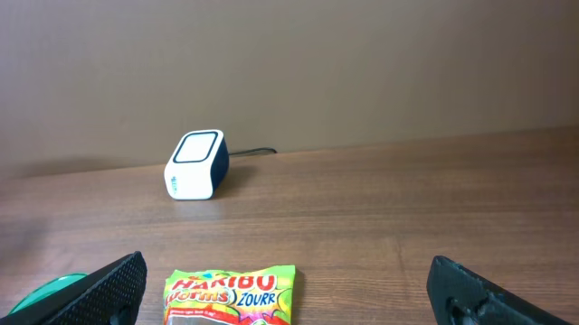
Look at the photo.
**Question:** Side of the packet with respect to the end effector: left or right?
**Answer:** left

**Question:** would 200mm of forward travel leave the gripper short of the packet
Write 1 for yes and 0 for no.
**Answer:** 0

